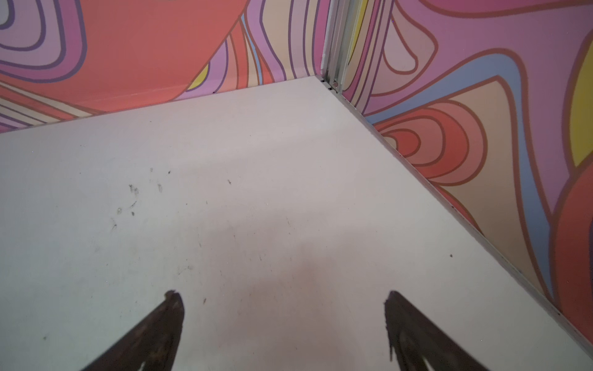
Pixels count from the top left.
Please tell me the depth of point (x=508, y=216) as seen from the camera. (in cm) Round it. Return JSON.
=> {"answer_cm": 22}
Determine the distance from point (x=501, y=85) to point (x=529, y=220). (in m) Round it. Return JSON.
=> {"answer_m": 0.13}
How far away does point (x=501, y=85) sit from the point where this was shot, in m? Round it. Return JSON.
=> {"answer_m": 0.20}
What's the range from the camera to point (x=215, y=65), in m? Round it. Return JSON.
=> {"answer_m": 0.35}
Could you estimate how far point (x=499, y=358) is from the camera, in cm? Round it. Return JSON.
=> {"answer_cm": 14}
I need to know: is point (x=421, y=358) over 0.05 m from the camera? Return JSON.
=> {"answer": true}
